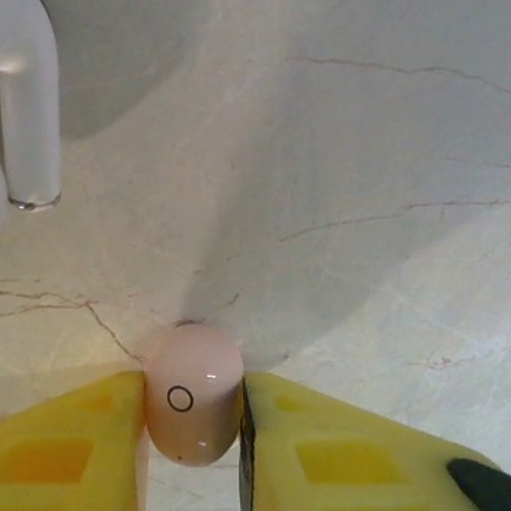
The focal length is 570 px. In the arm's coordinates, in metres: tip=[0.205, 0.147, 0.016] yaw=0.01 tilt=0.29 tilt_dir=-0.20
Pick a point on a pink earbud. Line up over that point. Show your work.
Pink earbud: pixel (194, 389)
Spot straight below the gripper: (194, 402)
Gap right in the picture ~ -0.001 m
Gap up in the picture ~ 0.008 m
Picture right, in the arm's axes = (cos(yaw), sin(yaw)) = (cos(0.01), sin(0.01)) = (1.000, 0.010)
Picture up, in the arm's axes = (-sin(yaw), cos(yaw)) = (-0.010, 1.000)
Move = gap right * picture right + gap up * picture up = -0.001 * (1.000, 0.010) + 0.008 * (-0.010, 1.000) = (-0.001, 0.008) m
Goal = tip + move = (0.205, 0.147) + (-0.001, 0.008) = (0.204, 0.155) m
Length of the move = sqrt((-0.001)**2 + 0.008**2) = 0.008 m
Lined up before moving (within 0.02 m)? 0.008 < 0.02, so yes
